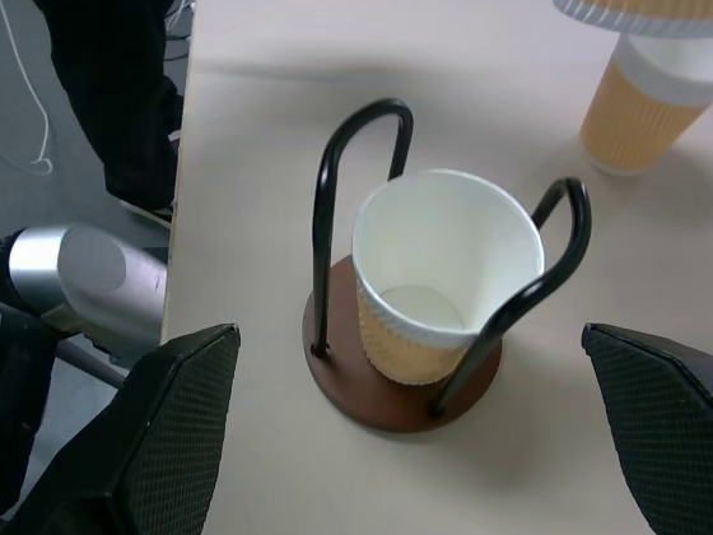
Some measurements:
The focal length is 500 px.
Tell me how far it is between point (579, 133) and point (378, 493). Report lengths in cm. 28 centimeters
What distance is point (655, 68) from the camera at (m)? 0.28 meters
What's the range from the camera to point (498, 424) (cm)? 25 centimeters
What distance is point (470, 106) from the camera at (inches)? 14 inches
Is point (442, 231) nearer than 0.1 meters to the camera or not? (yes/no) no
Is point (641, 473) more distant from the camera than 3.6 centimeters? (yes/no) yes
